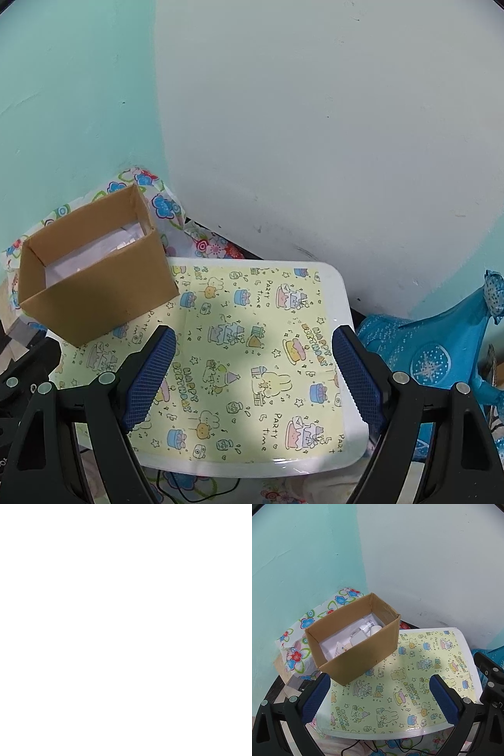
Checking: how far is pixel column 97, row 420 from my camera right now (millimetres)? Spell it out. forty-seven millimetres
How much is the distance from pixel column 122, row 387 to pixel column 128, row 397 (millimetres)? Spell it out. five millimetres
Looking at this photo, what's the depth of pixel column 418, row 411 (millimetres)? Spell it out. forty-eight millimetres
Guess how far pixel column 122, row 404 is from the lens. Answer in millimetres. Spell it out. fifty-nine millimetres
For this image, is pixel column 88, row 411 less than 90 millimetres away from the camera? yes
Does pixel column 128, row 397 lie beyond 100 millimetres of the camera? no
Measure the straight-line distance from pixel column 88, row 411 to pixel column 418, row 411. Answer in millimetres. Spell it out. one hundred seven millimetres
